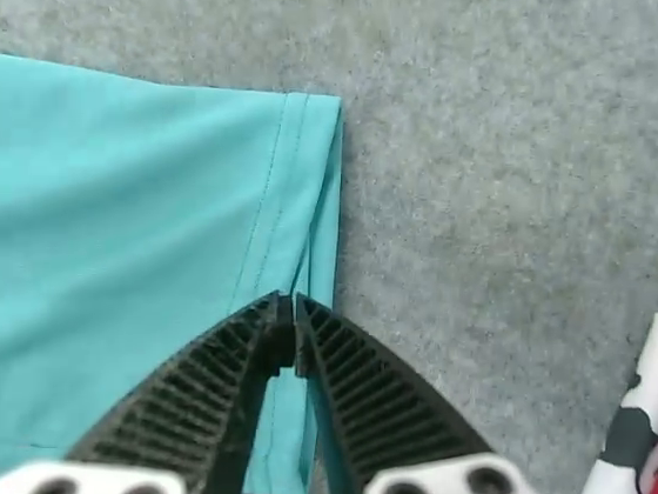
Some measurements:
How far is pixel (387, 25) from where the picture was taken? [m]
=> From where the picture was taken, pixel (387, 25) is about 0.195 m away.
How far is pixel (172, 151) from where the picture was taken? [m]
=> From where the picture was taken, pixel (172, 151) is about 0.192 m away.
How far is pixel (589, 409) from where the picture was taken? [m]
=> From where the picture was taken, pixel (589, 409) is about 0.204 m away.
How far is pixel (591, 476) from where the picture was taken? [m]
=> From where the picture was taken, pixel (591, 476) is about 0.202 m away.
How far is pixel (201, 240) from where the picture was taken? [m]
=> From where the picture was taken, pixel (201, 240) is about 0.195 m away.
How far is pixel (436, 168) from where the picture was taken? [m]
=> From where the picture was taken, pixel (436, 168) is about 0.198 m away.
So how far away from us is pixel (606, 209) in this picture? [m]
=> Relative to the camera, pixel (606, 209) sits at a depth of 0.200 m.
